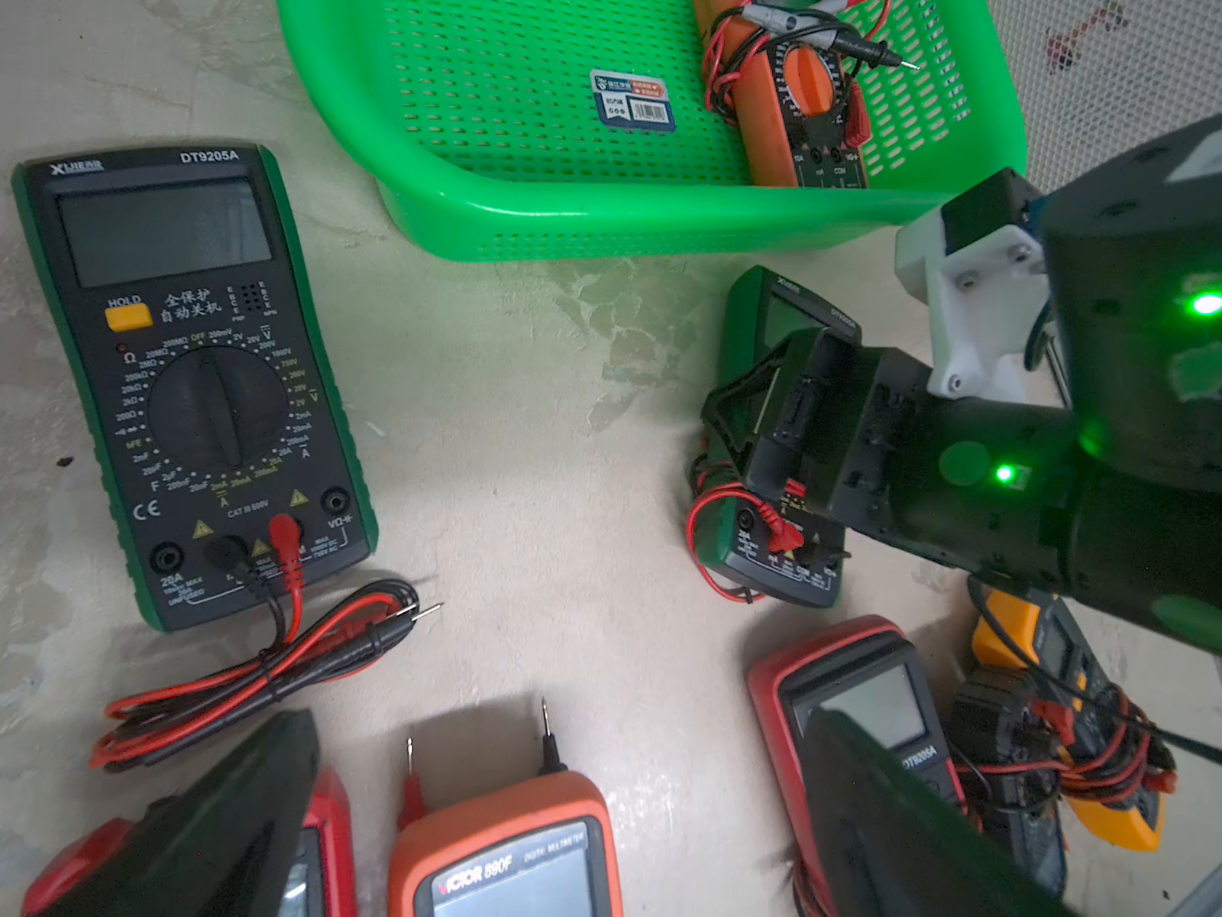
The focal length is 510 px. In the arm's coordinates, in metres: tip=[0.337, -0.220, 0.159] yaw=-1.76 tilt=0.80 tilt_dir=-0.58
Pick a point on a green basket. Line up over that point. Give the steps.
Green basket: at (567, 215)
Going straight down, the gripper lands at: (443, 652)
Offset right in the picture ~ 0.018 m
Offset up in the picture ~ 0.137 m
Picture right, in the arm's axes = (cos(yaw), sin(yaw)) = (cos(-1.76), sin(-1.76)) = (-0.188, -0.982)
Picture up, in the arm's axes = (-sin(yaw), cos(yaw)) = (0.982, -0.188)
Move = offset right * picture right + offset up * picture up = 0.018 * (-0.188, -0.982) + 0.137 * (0.982, -0.188) = (0.131, -0.043) m
Target = tip + move = (0.337, -0.220) + (0.131, -0.043) = (0.468, -0.263) m
Length of the move = sqrt(0.131**2 + (-0.043)**2) = 0.138 m
Lined up already (within 0.02 m)? 0.138 >= 0.02, so no
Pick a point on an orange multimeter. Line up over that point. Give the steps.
Orange multimeter: at (797, 102)
Going straight down, the gripper lands at: (443, 652)
Offset right in the picture ~ 0.184 m
Offset up in the picture ~ 0.285 m
Picture right, in the arm's axes = (cos(yaw), sin(yaw)) = (cos(-1.76), sin(-1.76)) = (-0.188, -0.982)
Picture up, in the arm's axes = (-sin(yaw), cos(yaw)) = (0.982, -0.188)
Move = offset right * picture right + offset up * picture up = 0.184 * (-0.188, -0.982) + 0.285 * (0.982, -0.188) = (0.245, -0.234) m
Target = tip + move = (0.337, -0.220) + (0.245, -0.234) = (0.582, -0.454) m
Length of the move = sqrt(0.245**2 + (-0.234)**2) = 0.339 m
Lined up already (within 0.02 m)? 0.339 >= 0.02, so no
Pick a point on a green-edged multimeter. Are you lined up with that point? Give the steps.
Green-edged multimeter: at (773, 549)
Going straight down, the gripper lands at: (443, 652)
Offset right in the picture ~ 0.142 m
Offset up in the picture ~ 0.040 m
Picture right, in the arm's axes = (cos(yaw), sin(yaw)) = (cos(-1.76), sin(-1.76)) = (-0.188, -0.982)
Picture up, in the arm's axes = (-sin(yaw), cos(yaw)) = (0.982, -0.188)
Move = offset right * picture right + offset up * picture up = 0.142 * (-0.188, -0.982) + 0.040 * (0.982, -0.188) = (0.013, -0.147) m
Target = tip + move = (0.337, -0.220) + (0.013, -0.147) = (0.350, -0.367) m
Length of the move = sqrt(0.013**2 + (-0.147)**2) = 0.148 m
Lined up (within 0.02 m)? 0.148 >= 0.02, so no
